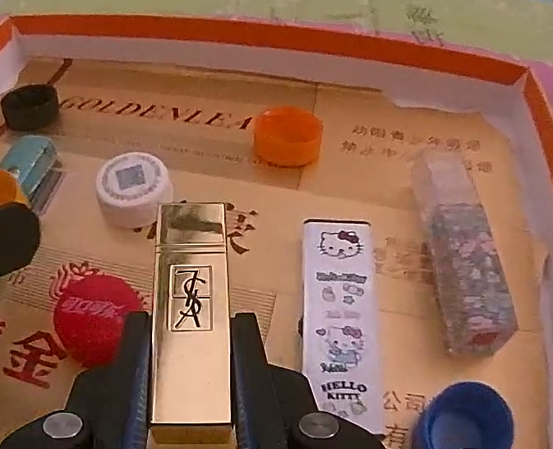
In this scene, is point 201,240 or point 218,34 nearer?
point 201,240

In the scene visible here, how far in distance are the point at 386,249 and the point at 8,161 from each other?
15.9 centimetres

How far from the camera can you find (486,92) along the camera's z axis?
244 mm

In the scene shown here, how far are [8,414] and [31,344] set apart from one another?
27mm

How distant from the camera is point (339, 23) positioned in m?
0.318

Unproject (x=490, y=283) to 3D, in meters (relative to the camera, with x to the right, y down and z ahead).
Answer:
(0.073, 0.020, 0.160)

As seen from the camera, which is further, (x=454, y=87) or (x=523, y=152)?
(x=454, y=87)

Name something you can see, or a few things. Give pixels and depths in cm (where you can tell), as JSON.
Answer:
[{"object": "orange cap", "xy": [289, 136], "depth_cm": 22.1}, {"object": "clear glittery box", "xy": [464, 258]}, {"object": "white cap", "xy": [133, 190], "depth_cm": 18.5}, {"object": "red cap", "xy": [92, 309], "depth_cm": 15.2}, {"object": "blue cap", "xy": [466, 420], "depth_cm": 14.4}, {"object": "gold lipstick case", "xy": [193, 316], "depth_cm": 11.3}]

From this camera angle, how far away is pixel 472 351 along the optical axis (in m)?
0.160

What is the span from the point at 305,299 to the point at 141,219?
0.070m

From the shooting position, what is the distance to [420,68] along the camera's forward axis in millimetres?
246

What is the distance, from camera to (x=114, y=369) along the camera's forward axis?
0.093 m

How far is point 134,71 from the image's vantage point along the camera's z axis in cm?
26.7

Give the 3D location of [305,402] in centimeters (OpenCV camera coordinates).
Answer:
(0.6, 3.3, 9.0)

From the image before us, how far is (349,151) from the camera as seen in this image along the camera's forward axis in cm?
22.7

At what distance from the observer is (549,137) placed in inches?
8.04

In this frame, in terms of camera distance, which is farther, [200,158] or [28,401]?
[200,158]

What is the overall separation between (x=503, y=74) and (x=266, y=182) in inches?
5.50
